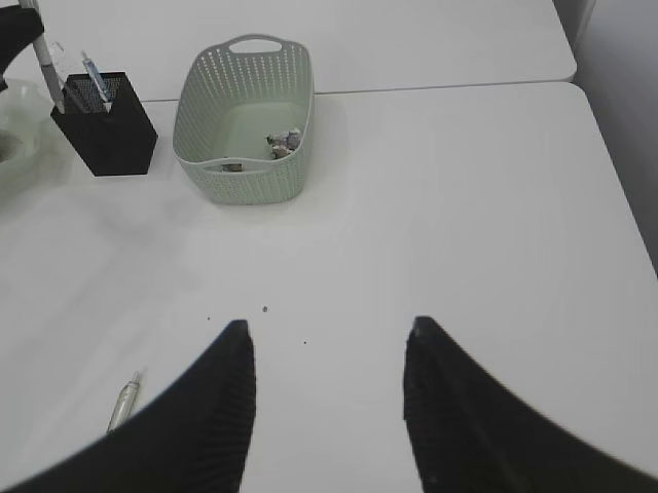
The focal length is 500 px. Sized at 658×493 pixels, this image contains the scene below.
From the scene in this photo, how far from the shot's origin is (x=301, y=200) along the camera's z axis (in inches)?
24.34

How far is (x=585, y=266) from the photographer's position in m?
0.537

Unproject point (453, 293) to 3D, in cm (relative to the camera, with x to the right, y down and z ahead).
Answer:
(12.9, 7.0, 53.2)

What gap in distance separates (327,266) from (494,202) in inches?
8.25

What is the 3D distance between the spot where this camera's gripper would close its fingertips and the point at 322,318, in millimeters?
414

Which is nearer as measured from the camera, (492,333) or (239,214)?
(492,333)

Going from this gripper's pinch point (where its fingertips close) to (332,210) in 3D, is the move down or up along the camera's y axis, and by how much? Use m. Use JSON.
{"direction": "up", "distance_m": 0.045}

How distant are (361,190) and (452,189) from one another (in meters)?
0.110

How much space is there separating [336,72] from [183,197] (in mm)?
292

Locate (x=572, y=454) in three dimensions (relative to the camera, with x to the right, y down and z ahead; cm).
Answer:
(3.2, 3.0, 6.7)

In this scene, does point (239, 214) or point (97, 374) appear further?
point (239, 214)

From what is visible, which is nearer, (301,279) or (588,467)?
(588,467)

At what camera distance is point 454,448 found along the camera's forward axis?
8.1cm

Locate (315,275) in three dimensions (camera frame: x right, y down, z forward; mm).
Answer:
(-18, 54, 558)

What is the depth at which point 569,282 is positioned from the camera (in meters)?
0.528

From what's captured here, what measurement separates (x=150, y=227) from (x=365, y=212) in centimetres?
26.1

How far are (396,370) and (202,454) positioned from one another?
437 millimetres

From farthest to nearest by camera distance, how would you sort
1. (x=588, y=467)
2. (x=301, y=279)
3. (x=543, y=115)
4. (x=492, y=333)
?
(x=543, y=115) → (x=301, y=279) → (x=492, y=333) → (x=588, y=467)

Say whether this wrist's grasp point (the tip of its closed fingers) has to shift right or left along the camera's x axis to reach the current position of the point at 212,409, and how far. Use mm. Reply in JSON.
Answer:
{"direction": "left", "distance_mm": 18}

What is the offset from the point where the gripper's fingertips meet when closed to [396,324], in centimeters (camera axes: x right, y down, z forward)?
(6.8, 7.5, 39.7)

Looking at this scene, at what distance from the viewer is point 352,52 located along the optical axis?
76.6 centimetres

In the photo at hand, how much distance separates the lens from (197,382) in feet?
0.290

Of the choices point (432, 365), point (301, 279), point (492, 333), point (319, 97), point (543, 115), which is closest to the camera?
point (432, 365)

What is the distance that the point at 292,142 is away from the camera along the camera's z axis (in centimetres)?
64.6

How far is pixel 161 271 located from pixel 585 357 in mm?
451

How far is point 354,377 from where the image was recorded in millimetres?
492

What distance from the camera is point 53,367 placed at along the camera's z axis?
52.4 centimetres
